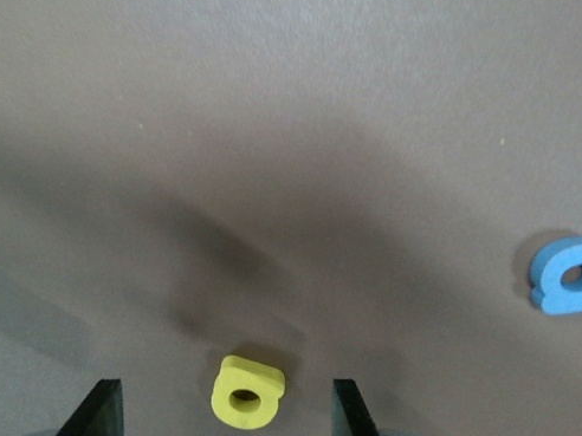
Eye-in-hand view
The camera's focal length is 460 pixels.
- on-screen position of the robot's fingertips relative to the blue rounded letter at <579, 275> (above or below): below
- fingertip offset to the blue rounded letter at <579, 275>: 12 centimetres right, then 5 centimetres up, then 1 centimetre back
